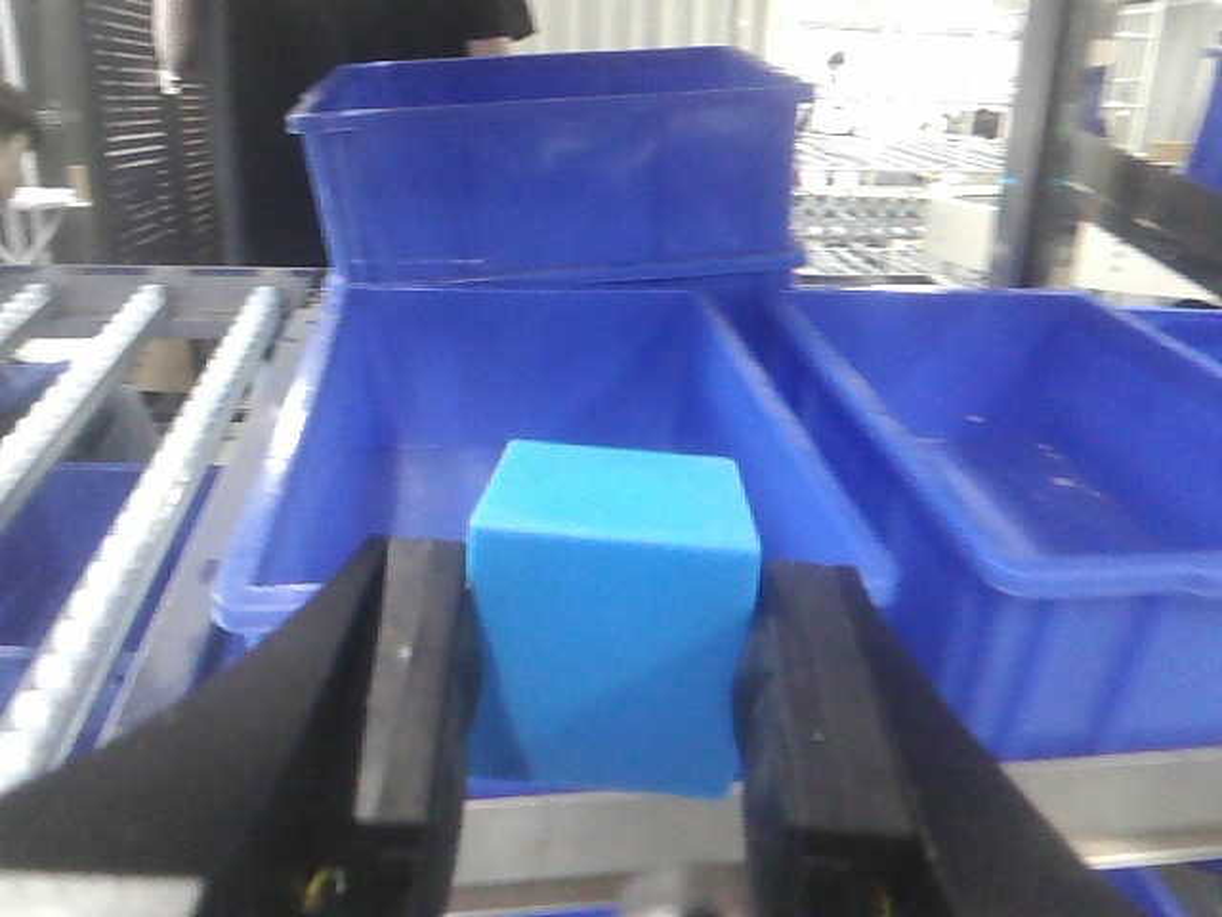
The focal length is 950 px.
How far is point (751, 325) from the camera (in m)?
0.931
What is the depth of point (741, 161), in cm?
88.1
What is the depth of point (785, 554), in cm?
63.7
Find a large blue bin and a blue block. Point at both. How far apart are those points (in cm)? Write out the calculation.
Large blue bin: at (478, 167), depth: about 85.7 cm
Blue block: at (613, 558), depth: about 11.3 cm
Difference in the image plane: about 26.0 cm
Depth difference = 85.7 - 11.3 = 74.4 cm
Total distance = sqrt(difference in the image plane^2 + depth difference^2) = sqrt(26.0^2 + 74.4^2) = 78.8 cm
